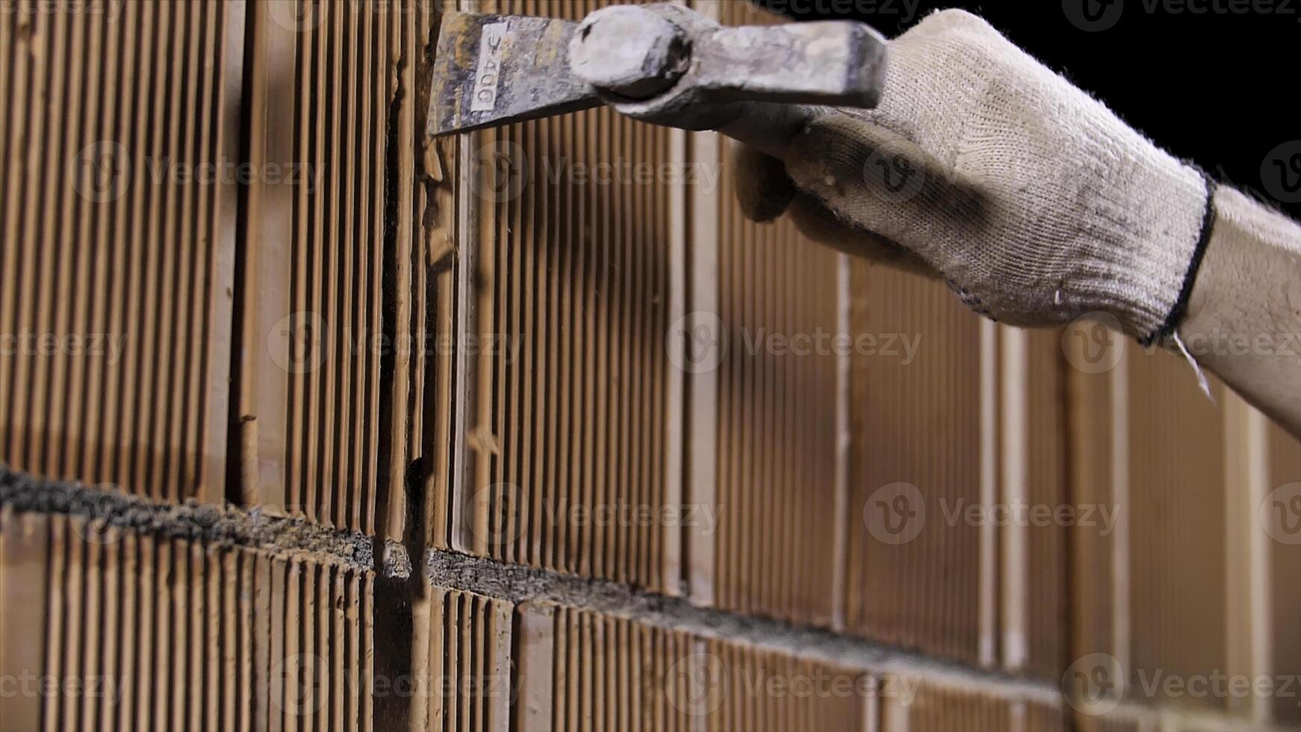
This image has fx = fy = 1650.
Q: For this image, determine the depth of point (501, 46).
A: ~633mm
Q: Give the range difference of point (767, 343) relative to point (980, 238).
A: ~167mm
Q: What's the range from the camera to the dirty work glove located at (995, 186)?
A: ~640mm
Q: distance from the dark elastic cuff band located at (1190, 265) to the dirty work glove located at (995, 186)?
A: ~118mm
